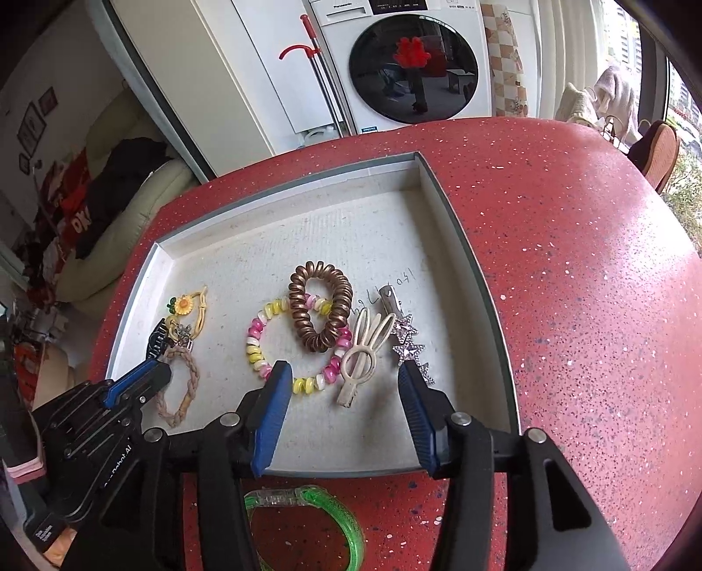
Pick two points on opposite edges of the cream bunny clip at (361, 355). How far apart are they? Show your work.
True size ≈ 5.4 cm
Edges: (343, 406), (378, 313)
Apparent size = √((378 − 343)² + (406 − 313)²) = 99 px
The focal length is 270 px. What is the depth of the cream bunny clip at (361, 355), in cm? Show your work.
Distance from the camera = focal length × true size / apparent size = 270 × 5.4 / 99 = 14.7 cm
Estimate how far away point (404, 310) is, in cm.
15.7
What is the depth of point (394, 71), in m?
0.725
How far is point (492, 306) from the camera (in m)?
0.110
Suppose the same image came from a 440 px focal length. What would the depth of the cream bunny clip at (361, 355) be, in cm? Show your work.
Distance from the camera = focal length × true size / apparent size = 440 × 5.4 / 99 = 24.0 cm
